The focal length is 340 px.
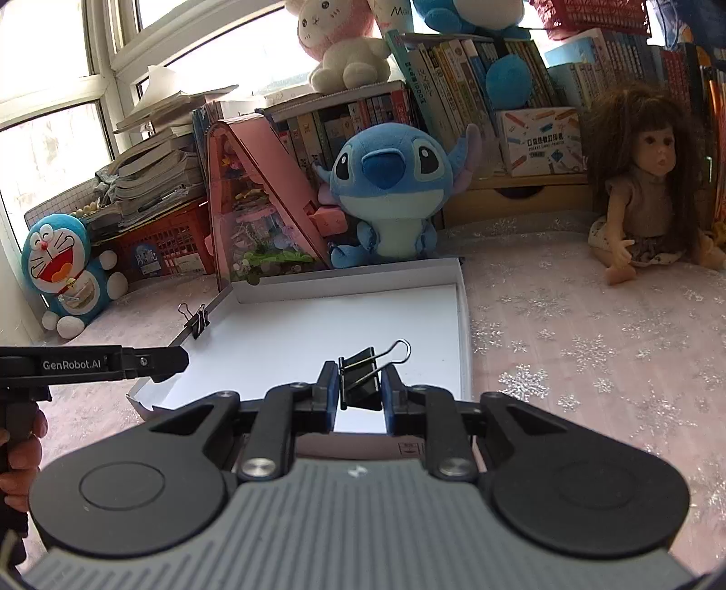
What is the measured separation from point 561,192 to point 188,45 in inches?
32.56

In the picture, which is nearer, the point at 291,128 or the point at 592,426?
the point at 592,426

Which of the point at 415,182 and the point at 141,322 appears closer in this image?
the point at 415,182

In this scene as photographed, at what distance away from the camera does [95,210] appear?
0.543 meters

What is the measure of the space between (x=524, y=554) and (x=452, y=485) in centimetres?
2.0

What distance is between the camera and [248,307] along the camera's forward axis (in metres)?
0.429

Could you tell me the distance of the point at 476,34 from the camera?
1.266 ft

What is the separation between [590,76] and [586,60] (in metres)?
0.040

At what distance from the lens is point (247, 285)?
0.432 meters

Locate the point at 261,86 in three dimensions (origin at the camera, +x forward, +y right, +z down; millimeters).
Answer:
(603, -208, -429)

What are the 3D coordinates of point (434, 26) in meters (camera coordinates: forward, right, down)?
(0.373, 0.109, -0.383)

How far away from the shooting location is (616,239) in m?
0.296

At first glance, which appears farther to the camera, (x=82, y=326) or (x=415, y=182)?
(x=82, y=326)

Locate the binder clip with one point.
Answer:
[363,376]

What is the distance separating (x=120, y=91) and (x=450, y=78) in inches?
33.76

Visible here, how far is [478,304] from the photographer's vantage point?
331 millimetres

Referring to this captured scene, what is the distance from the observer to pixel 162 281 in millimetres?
556

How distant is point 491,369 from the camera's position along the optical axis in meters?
0.251
